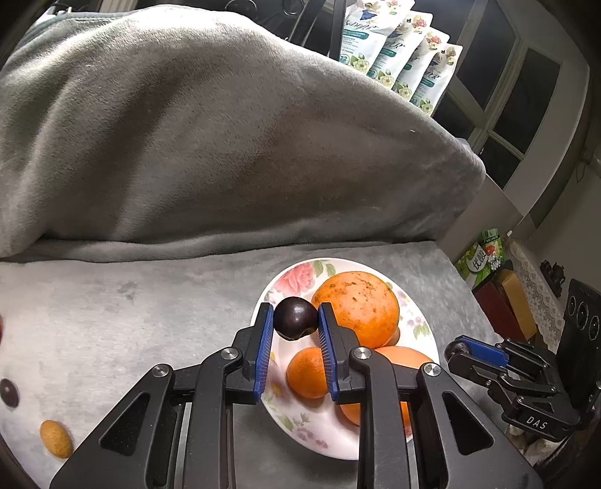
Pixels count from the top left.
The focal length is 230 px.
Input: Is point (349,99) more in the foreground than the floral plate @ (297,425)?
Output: No
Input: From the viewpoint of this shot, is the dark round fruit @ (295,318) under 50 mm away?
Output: No
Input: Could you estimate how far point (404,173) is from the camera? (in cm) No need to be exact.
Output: 24 cm
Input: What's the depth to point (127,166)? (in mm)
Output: 131 mm
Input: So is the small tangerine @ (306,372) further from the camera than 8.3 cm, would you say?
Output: Yes
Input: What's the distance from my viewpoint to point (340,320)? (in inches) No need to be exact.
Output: 6 in
